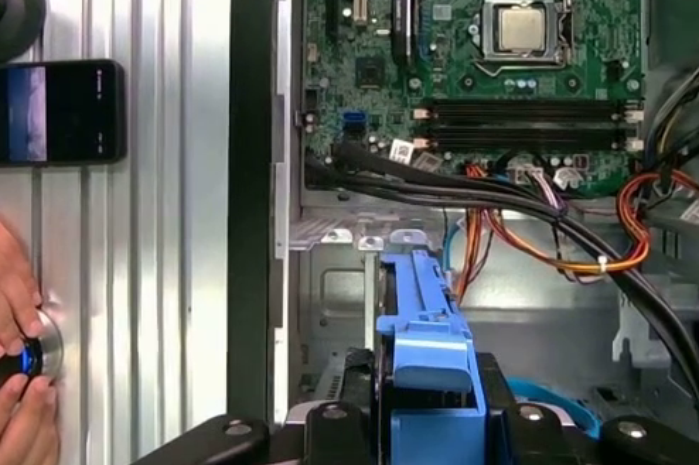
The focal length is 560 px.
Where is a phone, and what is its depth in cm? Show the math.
Position in the image: (50, 112)
Opposite edges: (29, 64), (31, 164)
Size in pixels = sqrt((31 - 29)^2 + (164 - 64)^2) = 100 px
Physical size: about 7.7 cm
Depth = focal length * physical size / size in pixels = 560 * 7.7 / 100 = 43.1 cm
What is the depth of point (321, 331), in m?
0.418
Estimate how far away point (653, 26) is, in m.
0.405
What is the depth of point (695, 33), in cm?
34.2
